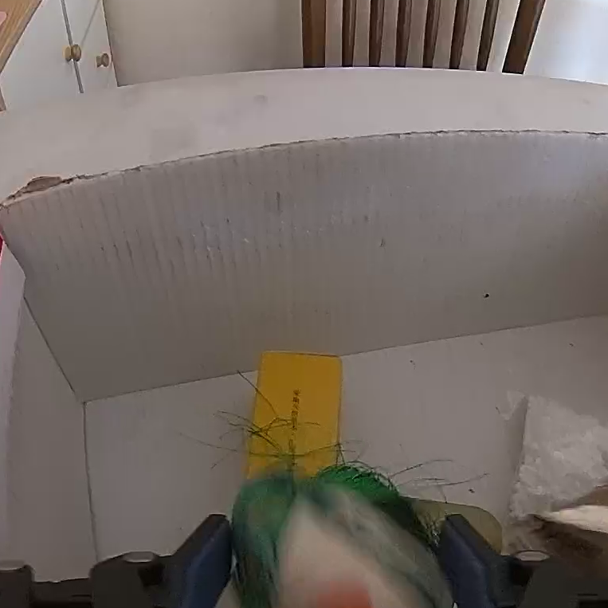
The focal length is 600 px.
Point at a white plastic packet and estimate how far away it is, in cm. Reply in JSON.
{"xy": [567, 445], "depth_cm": 24.5}
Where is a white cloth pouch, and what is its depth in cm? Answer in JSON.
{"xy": [352, 597], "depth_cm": 12.1}
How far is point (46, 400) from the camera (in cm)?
19.2
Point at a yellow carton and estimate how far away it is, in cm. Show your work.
Location: (300, 405)
Endpoints: (252, 413), (339, 419)
Span in pixels = √((339 − 252)² + (419 − 413)²) = 87 px
Actual span ≈ 3.1 cm
Depth = focal length × actual span / span in pixels = 600 × 3.1 / 87 = 21.4 cm
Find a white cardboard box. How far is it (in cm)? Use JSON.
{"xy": [344, 230], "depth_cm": 20.5}
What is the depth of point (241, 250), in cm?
20.0
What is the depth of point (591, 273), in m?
0.25
